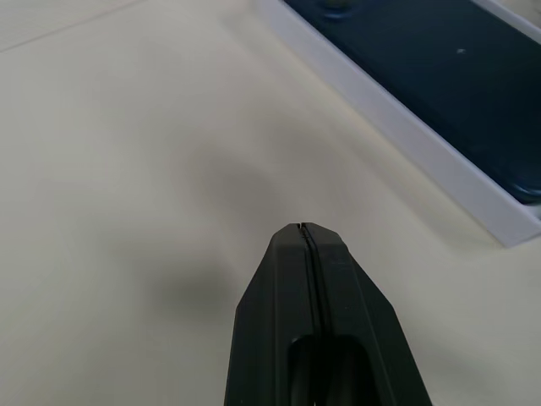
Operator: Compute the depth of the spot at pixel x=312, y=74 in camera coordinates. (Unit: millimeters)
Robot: 171 mm
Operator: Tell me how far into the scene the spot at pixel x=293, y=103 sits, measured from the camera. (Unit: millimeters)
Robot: 162 mm
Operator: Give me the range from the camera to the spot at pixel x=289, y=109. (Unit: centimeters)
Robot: 16.1 cm
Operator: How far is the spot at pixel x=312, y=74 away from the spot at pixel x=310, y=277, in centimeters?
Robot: 13.2 cm
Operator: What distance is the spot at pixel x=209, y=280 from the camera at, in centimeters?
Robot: 11.7 cm
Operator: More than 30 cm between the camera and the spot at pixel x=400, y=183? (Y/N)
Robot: N
